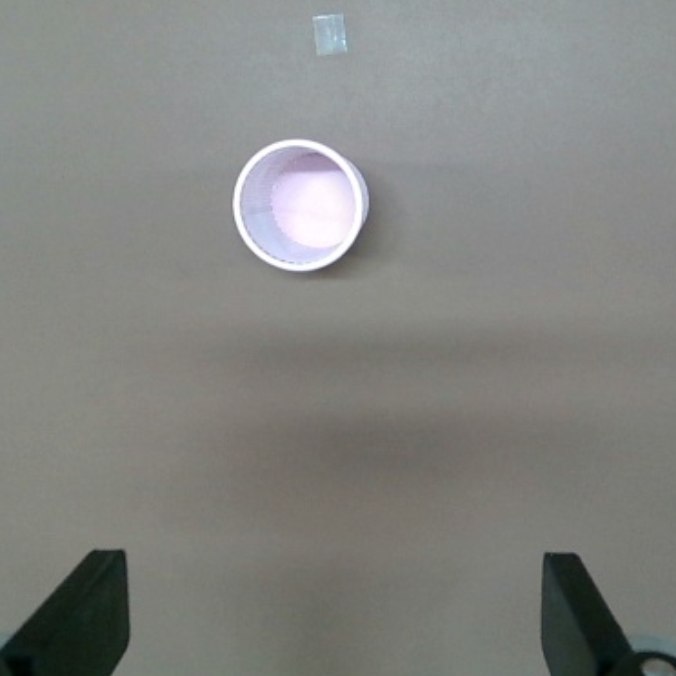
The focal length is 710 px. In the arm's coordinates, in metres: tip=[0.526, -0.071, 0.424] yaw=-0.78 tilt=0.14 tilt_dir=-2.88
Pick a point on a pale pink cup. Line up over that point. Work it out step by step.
Pale pink cup: pixel (302, 202)
Spot straight below the gripper: (405, 270)
Error right in the picture ≈ -0.082 m
Error up in the picture ≈ 0.058 m
Picture right, in the arm's axes = (cos(yaw), sin(yaw)) = (cos(-0.78), sin(-0.78)) = (0.711, -0.703)
Picture up, in the arm's axes = (-sin(yaw), cos(yaw)) = (0.703, 0.711)
Move = error right · picture right + error up · picture up = -0.082 · (0.711, -0.703) + 0.058 · (0.703, 0.711) = (-0.018, 0.099) m
New position = tip + move = (0.526, -0.071) + (-0.018, 0.099) = (0.508, 0.028) m
Distance to move = √((-0.018)² + 0.099²) = 0.101 m
Lined up before the move (within 0.02 m)? 0.101 ≥ 0.02, so no
